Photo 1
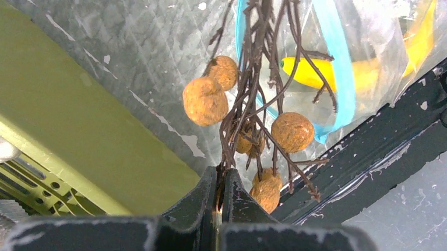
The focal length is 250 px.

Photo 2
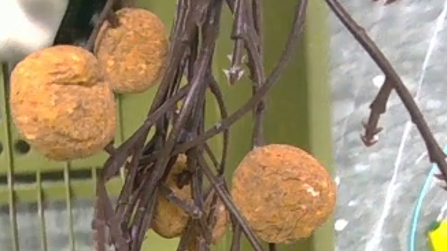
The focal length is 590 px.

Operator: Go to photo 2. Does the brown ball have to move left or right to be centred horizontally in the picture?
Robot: right
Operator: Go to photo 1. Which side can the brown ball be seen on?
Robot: right
